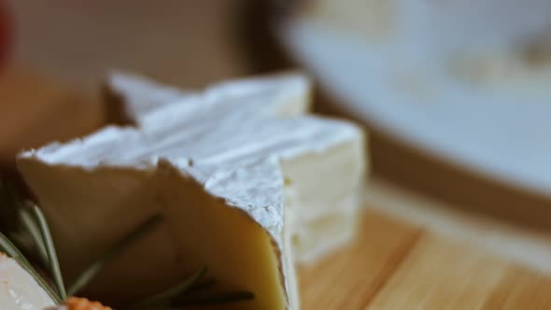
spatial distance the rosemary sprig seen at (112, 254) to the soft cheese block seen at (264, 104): 5.3 centimeters.
